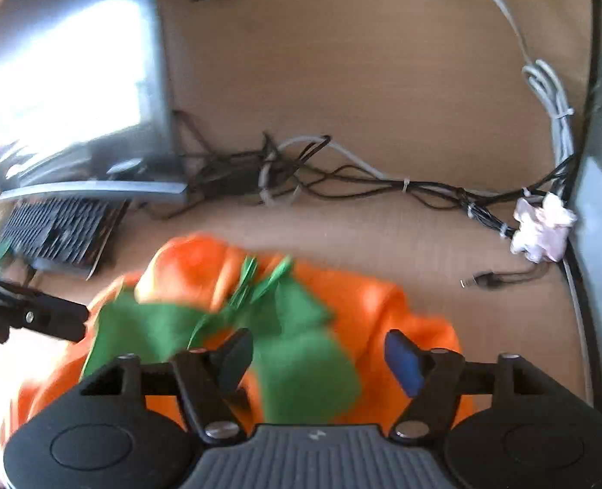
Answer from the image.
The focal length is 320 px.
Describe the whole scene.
A crumpled orange and green cloth lies on a light brown surface, with black gripper parts in the foreground. Behind it are a monitor, a black keyboard and a tangle of dark and pale cables. A pale crumpled wad sits near the cables on the right.

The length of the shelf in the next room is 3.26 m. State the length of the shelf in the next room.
The shelf in the next room is 3.26 m long.

Taking 0.6 metres as the threshold, is the keyboard at (55, 231) beyond it from the camera?
No

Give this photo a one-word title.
Workspace

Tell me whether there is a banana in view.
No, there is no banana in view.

